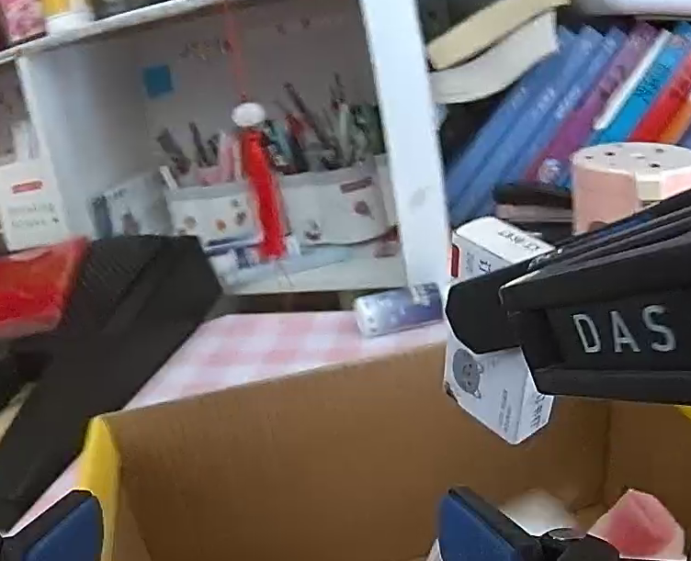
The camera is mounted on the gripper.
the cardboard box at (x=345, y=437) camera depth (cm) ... 29.3
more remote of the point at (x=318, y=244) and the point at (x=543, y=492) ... point at (x=318, y=244)
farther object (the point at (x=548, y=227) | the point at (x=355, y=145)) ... point at (x=355, y=145)
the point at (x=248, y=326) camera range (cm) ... 62.2
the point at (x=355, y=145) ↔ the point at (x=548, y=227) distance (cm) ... 26.5
